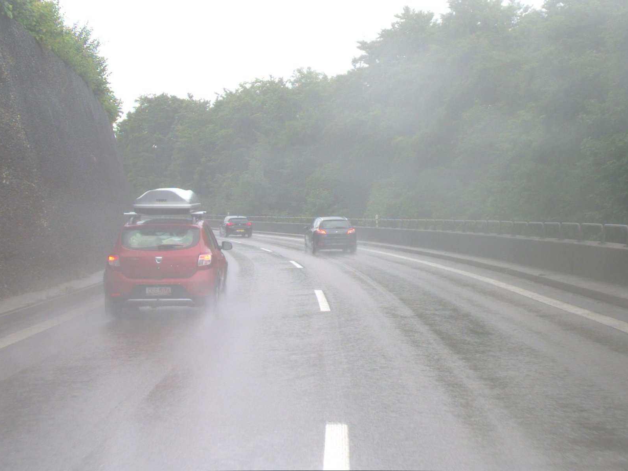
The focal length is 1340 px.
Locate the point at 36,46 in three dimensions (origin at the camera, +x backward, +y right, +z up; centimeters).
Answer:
(-3328, -687, 464)

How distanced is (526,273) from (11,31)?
13.1m

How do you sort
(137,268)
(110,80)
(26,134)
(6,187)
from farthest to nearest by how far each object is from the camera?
(110,80) → (26,134) → (6,187) → (137,268)

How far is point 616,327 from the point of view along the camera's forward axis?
1804 centimetres

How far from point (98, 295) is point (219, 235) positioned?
2366mm

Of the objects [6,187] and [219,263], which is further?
[6,187]

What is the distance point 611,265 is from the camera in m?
26.5

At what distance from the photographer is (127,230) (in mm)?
19024

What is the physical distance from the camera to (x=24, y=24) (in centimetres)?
3215

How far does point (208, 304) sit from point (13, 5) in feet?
46.8

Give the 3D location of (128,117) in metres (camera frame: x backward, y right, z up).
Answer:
(-69.20, -9.54, 6.04)

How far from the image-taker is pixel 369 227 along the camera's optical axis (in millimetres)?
52589

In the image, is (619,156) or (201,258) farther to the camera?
(619,156)

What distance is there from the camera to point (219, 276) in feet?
61.9

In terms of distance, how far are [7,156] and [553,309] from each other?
420 inches

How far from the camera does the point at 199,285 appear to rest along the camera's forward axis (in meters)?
18.8

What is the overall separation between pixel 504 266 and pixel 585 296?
10.6 meters

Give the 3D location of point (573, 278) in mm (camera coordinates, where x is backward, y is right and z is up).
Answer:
(-27565, 5314, -870)

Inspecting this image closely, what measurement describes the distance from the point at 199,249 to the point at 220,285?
22.8 inches

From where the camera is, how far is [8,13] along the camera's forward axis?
98.9 ft

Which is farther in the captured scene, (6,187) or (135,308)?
(6,187)

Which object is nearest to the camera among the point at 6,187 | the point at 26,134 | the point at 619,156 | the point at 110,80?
the point at 6,187

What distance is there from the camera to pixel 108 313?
737 inches
